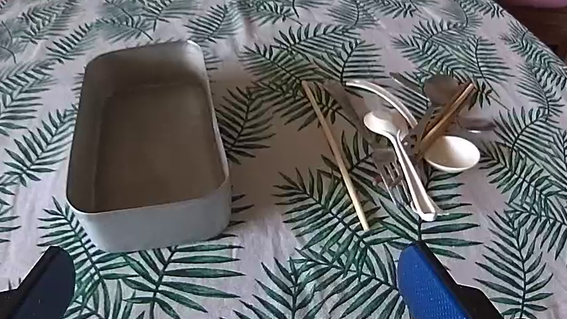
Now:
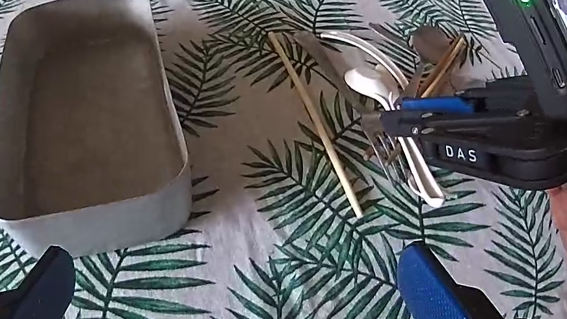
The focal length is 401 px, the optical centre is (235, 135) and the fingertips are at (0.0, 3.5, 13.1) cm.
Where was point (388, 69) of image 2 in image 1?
[400, 112]
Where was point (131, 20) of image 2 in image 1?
[188, 68]
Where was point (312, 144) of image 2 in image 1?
[331, 173]
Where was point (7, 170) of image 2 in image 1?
[83, 181]
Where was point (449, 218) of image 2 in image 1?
[445, 235]
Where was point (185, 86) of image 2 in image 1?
[231, 124]
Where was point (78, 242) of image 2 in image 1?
[138, 236]
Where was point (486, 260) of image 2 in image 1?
[477, 270]
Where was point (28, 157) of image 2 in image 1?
[99, 174]
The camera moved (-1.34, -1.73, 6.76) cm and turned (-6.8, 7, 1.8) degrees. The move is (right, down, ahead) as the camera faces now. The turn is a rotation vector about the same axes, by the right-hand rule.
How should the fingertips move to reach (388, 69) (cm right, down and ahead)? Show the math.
In image 1: (400, 112)
Lens distortion: small
Corrected for the turn = (400, 112) rotated by (6.8, -7, -1.8) degrees = (346, 61)
Shift in x = 346 - 388 = -42 px
Pixels from centre = 346 - 235 = 111 px
Depth = (focal length × move right - pixels from centre × move ahead) / shift = (401 × (-1.34) - 111 × 6.76) / (-42) = (-537.34 - 750.36) / (-42) = -1287.7 / (-42) = 30.7 cm
Right of the camera ≈ 12.4 cm
Down from the camera ≈ -5.3 cm
From the fingertips = (right, down, depth) - fingertips = (12.4, -5.3, 30.7) - (0.0, 3.5, 13.1) = (12.4, -8.8, 17.6) cm
Between the fingers? no
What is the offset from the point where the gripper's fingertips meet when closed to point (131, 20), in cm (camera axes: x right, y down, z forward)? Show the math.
In image 1: (188, 68)
Lens distortion: small
Corrected for the turn = (188, 68) rotated by (6.8, -7, -1.8) degrees = (132, 18)
Shift in y = 18 - 20 = -2 px, too small to triangulate
Estimated depth ≈ 33.6 cm
Right of the camera ≈ -9.2 cm
Down from the camera ≈ -10.1 cm
From the fingertips = (right, down, depth) - fingertips = (-9.2, -10.1, 33.6) - (0.0, 3.5, 13.1) = (-9.2, -13.6, 20.5) cm
Between the fingers? no
